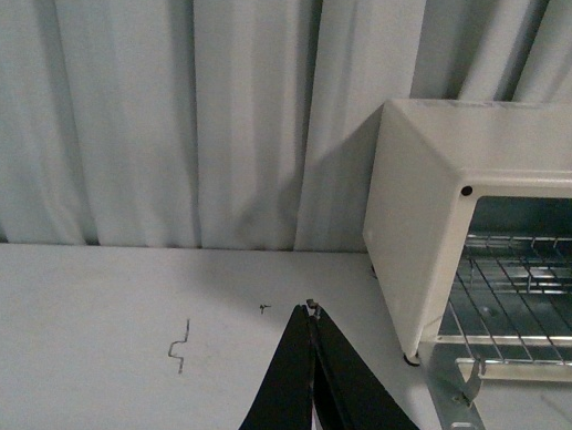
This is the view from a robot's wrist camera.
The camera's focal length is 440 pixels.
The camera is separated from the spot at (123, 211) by 52.9 centimetres.
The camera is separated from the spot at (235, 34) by 41.8 centimetres.
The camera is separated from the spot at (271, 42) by 43.1 centimetres.
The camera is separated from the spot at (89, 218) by 54.3 centimetres.
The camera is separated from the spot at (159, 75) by 44.3 centimetres.
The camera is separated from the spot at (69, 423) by 34.4 centimetres.
